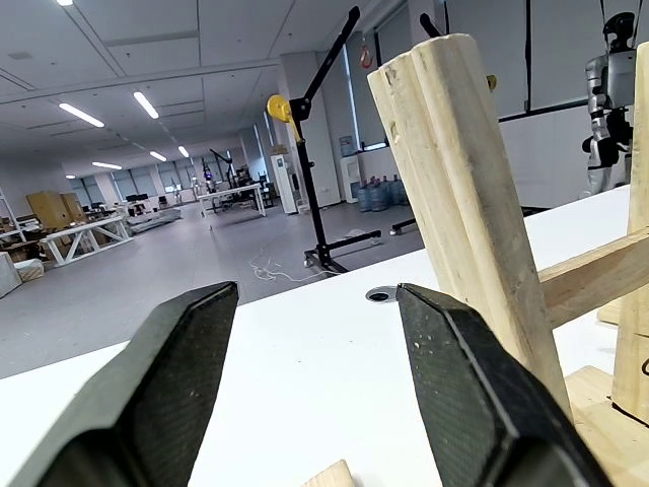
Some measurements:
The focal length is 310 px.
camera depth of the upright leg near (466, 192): 0.108 meters
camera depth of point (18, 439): 0.323 meters
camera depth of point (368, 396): 0.291 meters
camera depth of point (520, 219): 0.113 meters
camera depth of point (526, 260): 0.116 meters
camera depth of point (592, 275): 0.149 meters
